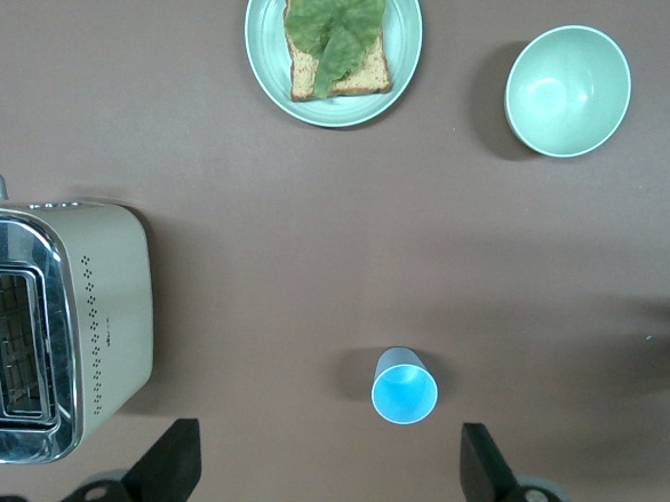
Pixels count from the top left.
If the photo were a map with north at the top, would the cup be south of the toaster?
Answer:
yes
Putting the cup and the toaster in a lunchbox without changing their sideways order in the image, on which side does the toaster end up: right or left?
Answer:
left
Suppose a robot must pull the toaster, not push it, so it ends up further off-centre in the image. Which side of the toaster should the gripper hold, left or right?
Answer:
left
Rebuilding this photo as paper cutout layers, should the cup be placed in front of the toaster?
Answer:
no
At a constant speed, which of the toaster or the cup would the camera reach later if heading straight for it?
Answer:
the cup
